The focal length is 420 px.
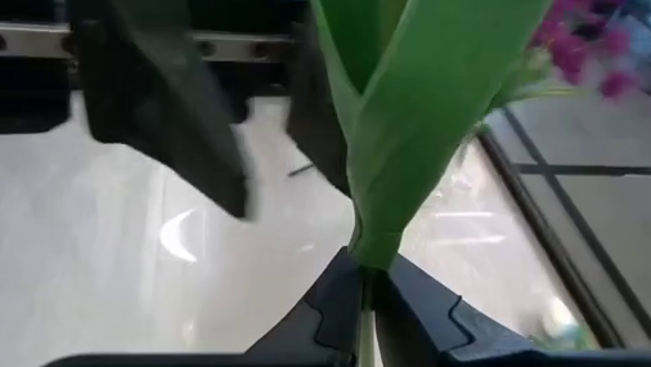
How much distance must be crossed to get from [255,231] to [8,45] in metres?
0.379

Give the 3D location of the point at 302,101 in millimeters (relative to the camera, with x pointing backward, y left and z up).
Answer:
(-156, 8, 31)

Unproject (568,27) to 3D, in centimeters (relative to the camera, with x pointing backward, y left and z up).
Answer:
(-35.4, -20.9, 13.4)

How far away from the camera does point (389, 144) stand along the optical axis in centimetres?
7.2

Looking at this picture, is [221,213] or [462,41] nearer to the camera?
[462,41]

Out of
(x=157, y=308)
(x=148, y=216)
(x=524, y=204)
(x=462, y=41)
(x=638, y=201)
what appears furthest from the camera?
(x=638, y=201)

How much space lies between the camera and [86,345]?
1.235 ft

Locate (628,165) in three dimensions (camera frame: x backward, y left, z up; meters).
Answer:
(-2.201, -1.643, 0.098)

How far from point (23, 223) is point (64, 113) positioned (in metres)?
0.383

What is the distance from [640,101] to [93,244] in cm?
333.3

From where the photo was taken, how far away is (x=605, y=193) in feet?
6.570

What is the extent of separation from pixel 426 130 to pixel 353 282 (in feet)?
0.106

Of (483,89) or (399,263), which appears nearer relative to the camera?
(483,89)

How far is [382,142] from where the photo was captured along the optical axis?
2.84 inches

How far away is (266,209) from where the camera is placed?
519mm

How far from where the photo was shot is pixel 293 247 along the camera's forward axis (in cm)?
48.7

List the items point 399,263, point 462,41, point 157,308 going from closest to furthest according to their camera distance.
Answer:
point 462,41 → point 399,263 → point 157,308

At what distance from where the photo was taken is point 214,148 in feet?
0.336

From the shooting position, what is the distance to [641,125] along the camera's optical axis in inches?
99.24

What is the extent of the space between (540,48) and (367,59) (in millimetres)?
371

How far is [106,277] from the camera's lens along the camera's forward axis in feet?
1.388

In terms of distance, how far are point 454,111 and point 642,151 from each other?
2888mm

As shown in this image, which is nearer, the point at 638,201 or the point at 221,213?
the point at 221,213
